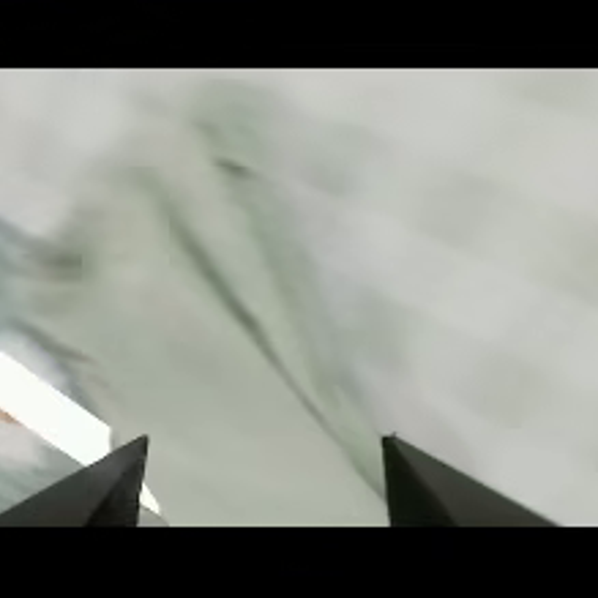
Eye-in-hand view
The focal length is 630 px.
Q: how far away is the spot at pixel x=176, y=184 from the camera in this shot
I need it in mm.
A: About 428 mm.
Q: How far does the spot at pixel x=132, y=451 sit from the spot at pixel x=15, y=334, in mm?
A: About 377 mm.
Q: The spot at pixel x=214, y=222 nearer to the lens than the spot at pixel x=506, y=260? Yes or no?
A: No.
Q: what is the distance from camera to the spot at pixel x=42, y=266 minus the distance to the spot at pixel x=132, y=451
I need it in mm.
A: About 310 mm.
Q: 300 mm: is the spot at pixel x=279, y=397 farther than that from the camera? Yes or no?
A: Yes.
